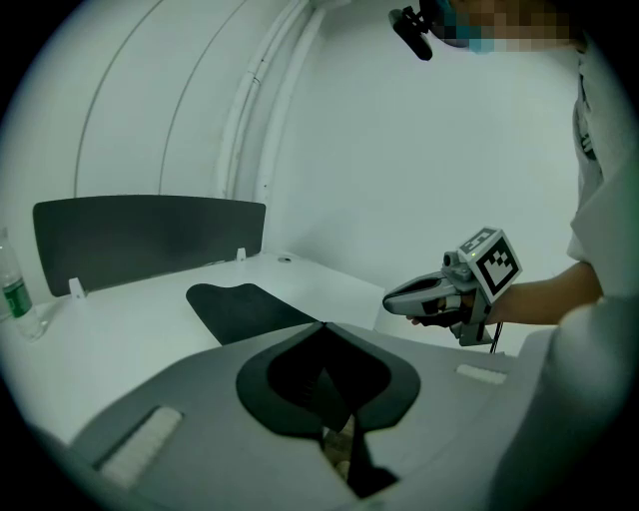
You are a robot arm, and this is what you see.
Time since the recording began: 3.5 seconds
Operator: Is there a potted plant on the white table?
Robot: No, there is no potted plant on the table.
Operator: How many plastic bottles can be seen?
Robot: One bottle
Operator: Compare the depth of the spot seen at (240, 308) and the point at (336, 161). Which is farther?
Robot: The point at (336, 161)
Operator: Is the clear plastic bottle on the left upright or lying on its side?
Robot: The bottle is standing upright.
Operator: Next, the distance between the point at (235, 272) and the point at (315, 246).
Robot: 418 mm
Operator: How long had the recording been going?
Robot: 3.5 seconds
